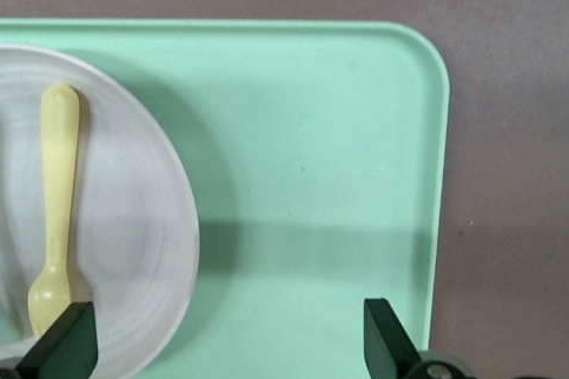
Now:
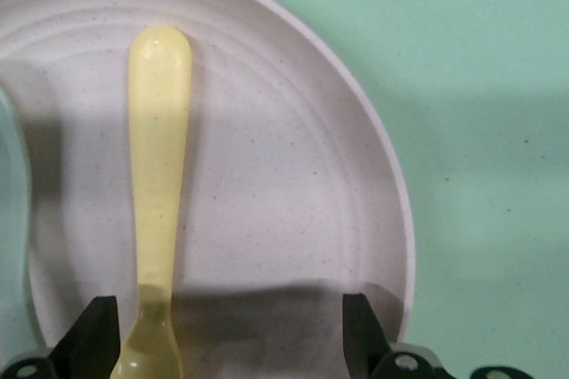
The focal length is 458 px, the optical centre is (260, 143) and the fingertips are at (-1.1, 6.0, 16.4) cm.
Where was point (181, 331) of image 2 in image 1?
[73, 269]
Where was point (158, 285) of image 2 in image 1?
[58, 246]
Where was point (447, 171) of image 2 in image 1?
[249, 186]
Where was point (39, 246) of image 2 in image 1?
out of view
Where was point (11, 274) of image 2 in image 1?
out of view
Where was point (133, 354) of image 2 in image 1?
[43, 288]
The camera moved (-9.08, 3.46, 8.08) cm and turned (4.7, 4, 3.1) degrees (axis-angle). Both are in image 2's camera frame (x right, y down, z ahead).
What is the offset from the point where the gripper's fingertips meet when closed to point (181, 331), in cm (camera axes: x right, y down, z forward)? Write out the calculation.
Match in image 1: (73, 269)
Lens distortion: small
Corrected for the turn = (73, 269) rotated by (-4.7, -4, -3.1) degrees = (37, 327)
Parallax in x = 37 - 181 = -144 px
Pixels from centre = 37 - 260 = -223 px
Depth = (focal length * move right - pixels from centre * move ahead) / parallax = (458 * (-9.08) - (-223) * 8.08) / (-144) = (-4158.64 - (-1801.84)) / (-144) = -2356.8 / (-144) = 16.4 cm
Right of the camera = (x - centre x) * depth / focal length = (181 - 260) * 16.4 / 458 = -2.8 cm
Down from the camera = (y - centre y) * depth / focal length = (331 - 143) * 16.4 / 458 = 6.7 cm
From the fingertips = (right, down, depth) - fingertips = (-2.8, 6.7, 16.4) - (-1.1, 6.0, 16.4) = (-1.7, 0.7, 0.0) cm
Would the fingertips close on that exact spot? yes
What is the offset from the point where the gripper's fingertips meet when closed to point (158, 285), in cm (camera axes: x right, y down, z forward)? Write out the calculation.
Match in image 1: (58, 246)
Lens distortion: small
Corrected for the turn = (58, 246) rotated by (-4.7, -4, -3.1) degrees = (20, 303)
Parallax in x = 20 - 158 = -138 px
Pixels from centre = 20 - 260 = -240 px
Depth = (focal length * move right - pixels from centre * move ahead) / parallax = (458 * (-9.08) - (-240) * 8.08) / (-138) = (-4158.64 - (-1939.2)) / (-138) = -2219.44 / (-138) = 16.1 cm
Right of the camera = (x - centre x) * depth / focal length = (158 - 260) * 16.1 / 458 = -3.6 cm
Down from the camera = (y - centre y) * depth / focal length = (285 - 143) * 16.1 / 458 = 5.0 cm
From the fingertips = (right, down, depth) - fingertips = (-3.6, 5.0, 16.1) - (-1.1, 6.0, 16.4) = (-2.5, -1.0, -0.3) cm
Would the fingertips close on that exact spot? maybe
